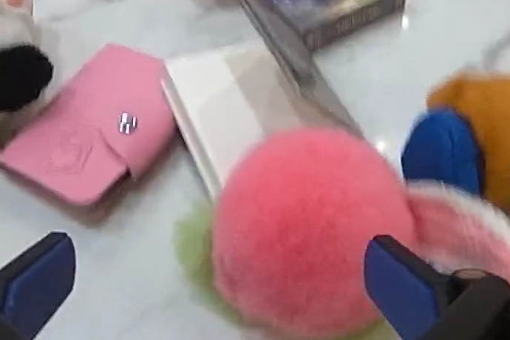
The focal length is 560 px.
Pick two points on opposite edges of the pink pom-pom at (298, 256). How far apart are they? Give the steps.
Physical size ≈ 8.0 cm
Opposite edges: (264, 324), (359, 139)
Size in pixels = √((359 − 264)² + (324 − 139)²) = 208 px
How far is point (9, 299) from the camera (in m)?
0.094
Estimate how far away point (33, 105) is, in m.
0.333
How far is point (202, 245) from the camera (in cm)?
23.0
